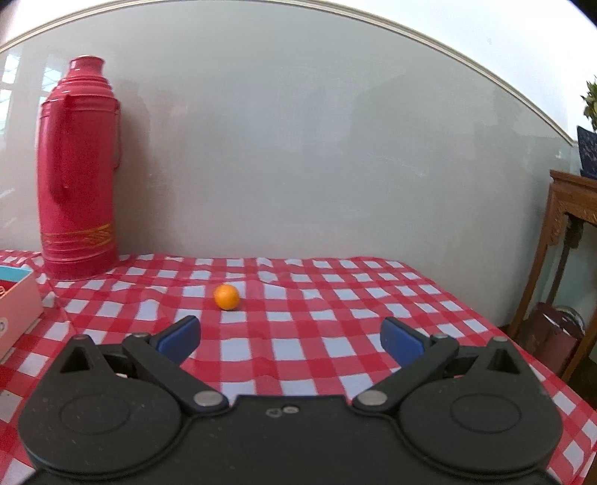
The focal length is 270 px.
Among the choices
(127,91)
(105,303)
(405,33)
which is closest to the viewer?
(105,303)

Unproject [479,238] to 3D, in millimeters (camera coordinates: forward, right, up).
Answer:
(642, 520, 40)

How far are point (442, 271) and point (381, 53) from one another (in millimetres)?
544

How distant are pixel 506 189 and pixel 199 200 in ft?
2.661

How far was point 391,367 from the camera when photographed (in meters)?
0.256

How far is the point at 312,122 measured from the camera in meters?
0.481

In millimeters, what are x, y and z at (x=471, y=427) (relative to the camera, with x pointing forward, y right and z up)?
(40, 37, -36)

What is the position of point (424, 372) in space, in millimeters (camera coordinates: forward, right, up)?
(65, 36, -33)

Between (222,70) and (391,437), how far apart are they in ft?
1.796

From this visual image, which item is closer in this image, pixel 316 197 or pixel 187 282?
pixel 187 282

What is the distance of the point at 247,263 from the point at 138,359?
16.69 inches

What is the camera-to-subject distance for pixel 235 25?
1.279ft

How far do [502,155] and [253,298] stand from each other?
2.486ft

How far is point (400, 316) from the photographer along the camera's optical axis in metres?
0.355

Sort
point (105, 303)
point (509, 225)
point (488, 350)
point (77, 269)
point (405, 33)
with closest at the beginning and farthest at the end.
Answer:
point (488, 350)
point (105, 303)
point (77, 269)
point (405, 33)
point (509, 225)

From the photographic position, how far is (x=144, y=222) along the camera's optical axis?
0.477m

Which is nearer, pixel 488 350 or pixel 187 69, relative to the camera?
pixel 488 350

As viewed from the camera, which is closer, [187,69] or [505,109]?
[187,69]

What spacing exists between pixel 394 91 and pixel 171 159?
1.536ft

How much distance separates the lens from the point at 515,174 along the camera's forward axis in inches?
23.93

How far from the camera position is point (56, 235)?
1.009 feet

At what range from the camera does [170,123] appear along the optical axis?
0.432m

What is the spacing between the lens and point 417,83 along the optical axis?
0.486 m
